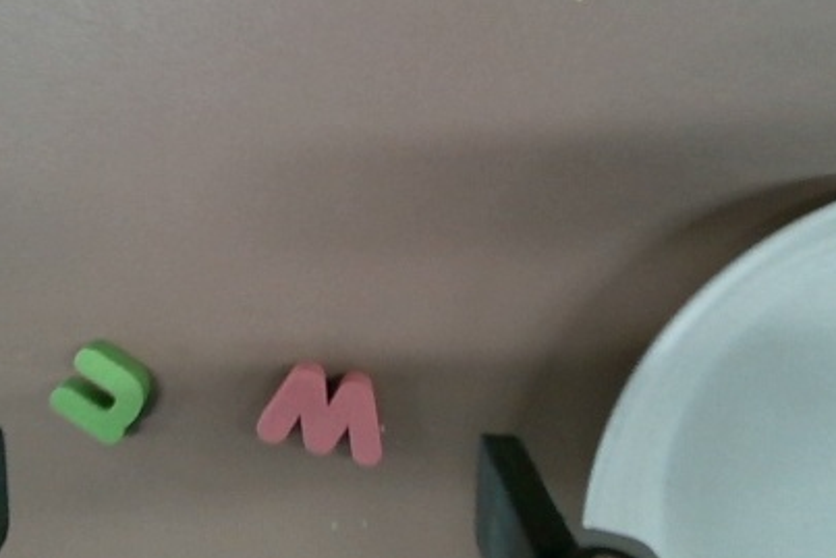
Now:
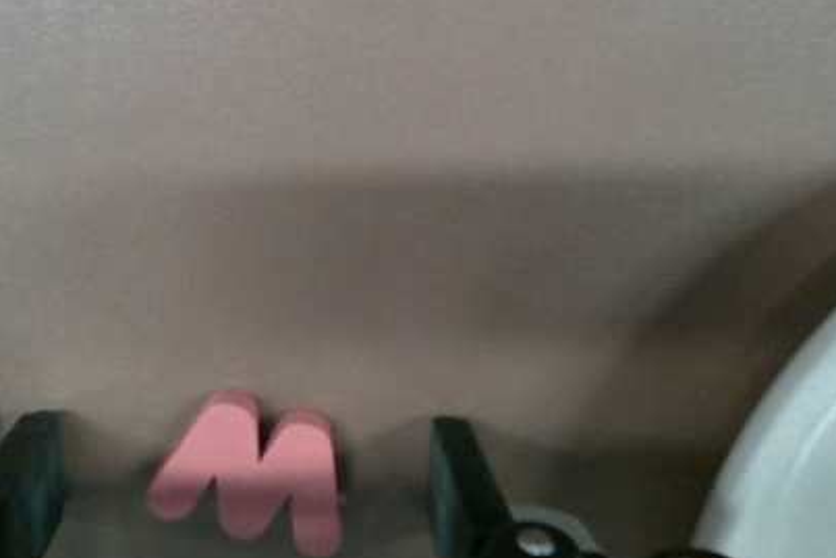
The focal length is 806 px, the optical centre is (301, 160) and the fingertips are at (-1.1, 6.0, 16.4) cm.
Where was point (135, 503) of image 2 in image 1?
[251, 429]
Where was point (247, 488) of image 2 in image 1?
[320, 423]
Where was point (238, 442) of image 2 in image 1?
[313, 394]
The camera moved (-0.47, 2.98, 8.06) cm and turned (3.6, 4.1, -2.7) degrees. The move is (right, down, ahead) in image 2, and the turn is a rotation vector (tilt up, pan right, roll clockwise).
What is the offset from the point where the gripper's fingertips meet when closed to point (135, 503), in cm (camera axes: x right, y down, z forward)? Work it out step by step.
Same point in image 1: (251, 429)
Lens distortion: small
With the camera's turn undone = (251, 429) rotated by (-3.6, -4.1, 2.7) degrees = (177, 485)
Shift in x = 177 − 135 = 42 px
Pixels from centre = 177 − 301 = -124 px
Depth = (focal length × move right − pixels from centre × move ahead) ÷ shift = (806 × (-0.47) − (-124) × 8.06) ÷ 42 = (-378.82 − (-999.44)) ÷ 42 = 620.62 ÷ 42 = 14.8 cm
Right of the camera = (x − centre x) × depth ÷ focal length = (135 − 301) × 14.8 ÷ 806 = -3.0 cm
Down from the camera = (y − centre y) × depth ÷ focal length = (503 − 160) × 14.8 ÷ 806 = 6.3 cm
From the fingertips = (right, down, depth) − fingertips = (-3.0, 6.3, 14.8) − (-1.1, 6.0, 16.4) = (-1.9, 0.3, -1.6) cm
Between the fingers? maybe
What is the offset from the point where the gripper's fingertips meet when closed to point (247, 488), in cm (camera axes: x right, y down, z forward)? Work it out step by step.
Same point in image 1: (320, 423)
Lens distortion: small, but the point shifts too little to triangulate reliably
Estimated depth ≈ 14.7 cm
Right of the camera = (x − centre x) × depth ÷ focal length = (247 − 301) × 14.7 ÷ 806 = -1.0 cm
Down from the camera = (y − centre y) × depth ÷ focal length = (488 − 160) × 14.7 ÷ 806 = 6.0 cm
From the fingertips = (right, down, depth) − fingertips = (-1.0, 6.0, 14.7) − (-1.1, 6.0, 16.4) = (0.1, 0.0, -1.7) cm
Between the fingers? yes
